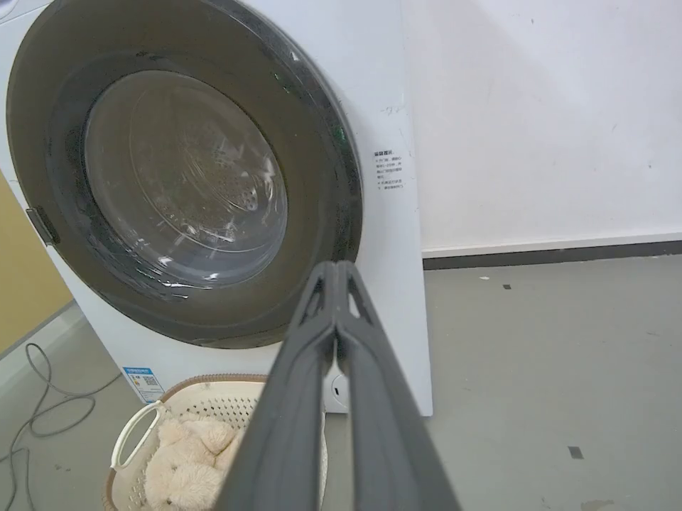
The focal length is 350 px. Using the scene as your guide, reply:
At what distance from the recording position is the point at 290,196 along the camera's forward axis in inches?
16.75

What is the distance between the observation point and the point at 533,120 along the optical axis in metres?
0.819

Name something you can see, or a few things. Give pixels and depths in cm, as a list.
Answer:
- door [181,178]: 51.1 cm

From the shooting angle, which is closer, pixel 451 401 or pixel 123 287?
pixel 123 287

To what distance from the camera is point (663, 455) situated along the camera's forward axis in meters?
0.522

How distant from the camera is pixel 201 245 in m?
0.560

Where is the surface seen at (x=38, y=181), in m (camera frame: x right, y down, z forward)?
(-0.426, -0.105, 0.462)

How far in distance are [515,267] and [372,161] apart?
78.5 cm

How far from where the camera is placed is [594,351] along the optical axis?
715 mm

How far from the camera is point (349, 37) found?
0.347 meters

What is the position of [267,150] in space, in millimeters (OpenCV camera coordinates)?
(-97, -139, 455)

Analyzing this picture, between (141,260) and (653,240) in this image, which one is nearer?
(141,260)

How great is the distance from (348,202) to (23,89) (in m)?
0.427

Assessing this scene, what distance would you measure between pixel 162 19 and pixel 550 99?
811 mm

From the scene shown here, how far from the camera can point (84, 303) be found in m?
0.611

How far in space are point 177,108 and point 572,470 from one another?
2.567 feet

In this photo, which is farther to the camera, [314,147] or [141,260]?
[141,260]

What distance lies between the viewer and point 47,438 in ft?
2.430
